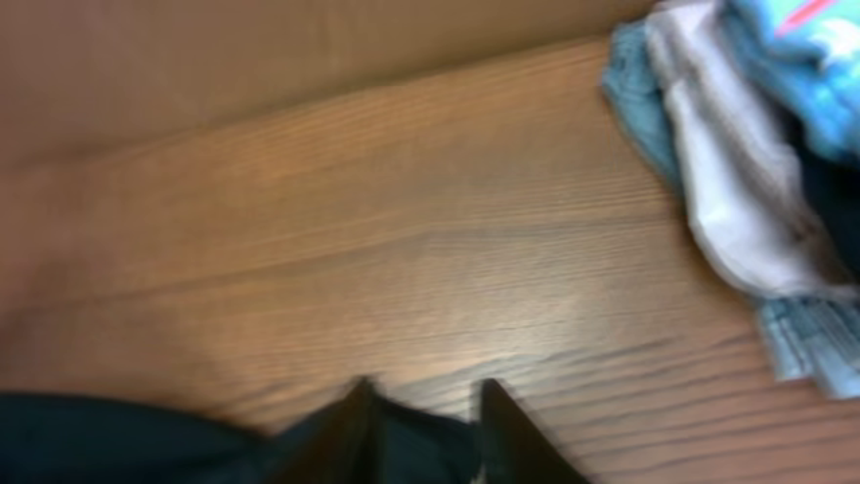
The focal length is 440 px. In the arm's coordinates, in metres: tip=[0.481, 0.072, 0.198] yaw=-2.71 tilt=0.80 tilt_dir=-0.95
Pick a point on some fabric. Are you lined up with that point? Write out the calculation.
Fabric: pixel (75, 438)
Where the gripper would land if it went straight down: (488, 402)
Error right in the picture ≈ -0.311 m
Error up in the picture ≈ -0.030 m
Picture right, in the arm's axes = (cos(yaw), sin(yaw)) = (cos(-2.71), sin(-2.71)) = (-0.908, -0.418)
Picture up, in the arm's axes = (-sin(yaw), cos(yaw)) = (0.418, -0.908)
Move = error right * picture right + error up * picture up = -0.311 * (-0.908, -0.418) + (-0.030) * (0.418, -0.908) = (0.270, 0.157) m
Goal = tip + move = (0.481, 0.072) + (0.270, 0.157) = (0.751, 0.229) m
Length of the move = sqrt(0.270^2 + 0.157^2) = 0.312 m
Lined up (within 0.02 m)? 0.312 >= 0.02, so no
